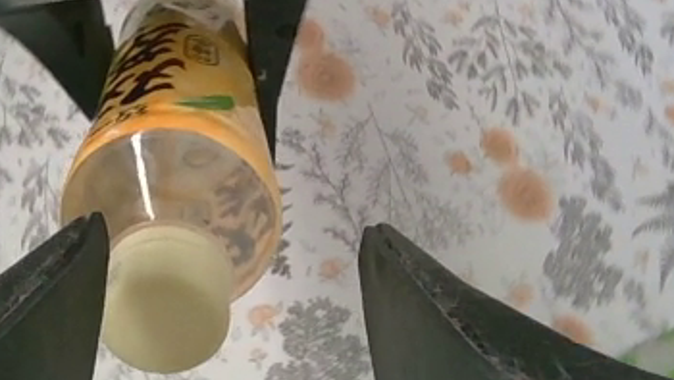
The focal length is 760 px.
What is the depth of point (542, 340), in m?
0.09
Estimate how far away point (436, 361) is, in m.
0.09
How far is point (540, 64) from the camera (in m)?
0.62
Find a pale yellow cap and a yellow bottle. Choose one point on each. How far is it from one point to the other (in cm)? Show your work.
Pale yellow cap: at (166, 301), depth ≈ 16.7 cm
Yellow bottle: at (176, 134), depth ≈ 19.4 cm
Difference across the image ≈ 3.7 cm
Depth difference = 19.4 - 16.7 = 2.7 cm
Distance = √(difference across the image² + depth difference²) = √(3.7² + 2.7²) = 4.6 cm
